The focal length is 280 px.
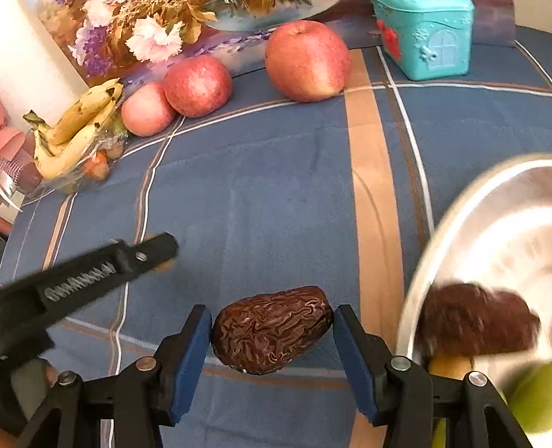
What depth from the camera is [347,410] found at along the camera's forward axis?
11.6cm

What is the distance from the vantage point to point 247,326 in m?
0.102

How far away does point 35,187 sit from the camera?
45.5 centimetres

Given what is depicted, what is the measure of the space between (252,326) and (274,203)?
99mm

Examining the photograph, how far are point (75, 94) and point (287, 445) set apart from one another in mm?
606

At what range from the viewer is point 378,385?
6.4cm

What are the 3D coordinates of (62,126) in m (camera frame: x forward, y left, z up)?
(0.279, 0.292, 0.140)

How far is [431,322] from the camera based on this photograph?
0.093 meters

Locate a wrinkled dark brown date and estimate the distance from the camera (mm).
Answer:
(271, 329), 102 mm

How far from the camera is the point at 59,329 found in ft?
0.740

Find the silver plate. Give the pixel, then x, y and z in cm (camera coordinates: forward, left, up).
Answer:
(496, 200), at (11.3, -11.9, 1.4)

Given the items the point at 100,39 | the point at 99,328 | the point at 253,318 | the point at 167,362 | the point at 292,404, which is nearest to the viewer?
the point at 167,362

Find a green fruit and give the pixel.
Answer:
(548,394)

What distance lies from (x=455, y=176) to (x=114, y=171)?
357mm

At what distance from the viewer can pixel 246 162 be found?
0.214 m

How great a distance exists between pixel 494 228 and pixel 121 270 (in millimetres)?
201

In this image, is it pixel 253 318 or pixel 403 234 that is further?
pixel 403 234

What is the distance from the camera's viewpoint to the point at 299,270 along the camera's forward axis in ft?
0.525

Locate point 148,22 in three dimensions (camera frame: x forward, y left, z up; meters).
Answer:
(0.238, 0.148, 0.243)

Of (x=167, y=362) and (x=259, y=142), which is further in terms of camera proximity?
(x=259, y=142)
